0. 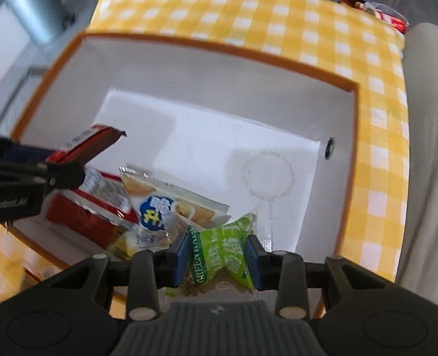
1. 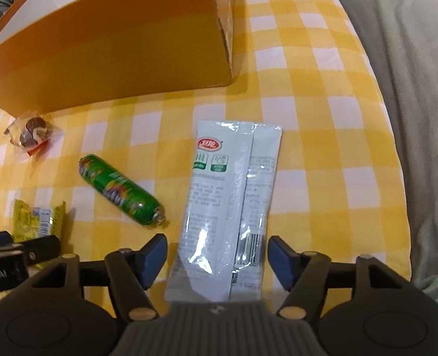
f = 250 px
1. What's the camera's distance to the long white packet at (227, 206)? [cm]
17.1 centimetres.
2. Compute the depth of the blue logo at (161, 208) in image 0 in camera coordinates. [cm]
20.9 centimetres.
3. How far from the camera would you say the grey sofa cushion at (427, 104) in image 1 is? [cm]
27.2 centimetres.
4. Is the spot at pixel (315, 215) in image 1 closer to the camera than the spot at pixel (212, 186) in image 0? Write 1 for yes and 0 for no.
1
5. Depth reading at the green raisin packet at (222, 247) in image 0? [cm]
14.0 centimetres.
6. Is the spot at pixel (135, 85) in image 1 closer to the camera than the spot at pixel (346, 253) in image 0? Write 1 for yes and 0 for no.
1
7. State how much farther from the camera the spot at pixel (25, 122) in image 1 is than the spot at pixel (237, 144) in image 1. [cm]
2.8 centimetres.
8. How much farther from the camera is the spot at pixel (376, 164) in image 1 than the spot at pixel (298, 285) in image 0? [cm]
9.9 centimetres.
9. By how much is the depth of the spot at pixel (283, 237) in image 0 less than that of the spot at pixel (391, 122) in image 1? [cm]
11.3 centimetres.
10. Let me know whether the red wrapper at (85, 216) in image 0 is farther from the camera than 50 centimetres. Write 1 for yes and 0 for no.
0
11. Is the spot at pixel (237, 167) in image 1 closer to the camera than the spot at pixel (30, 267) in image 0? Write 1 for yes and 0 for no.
1
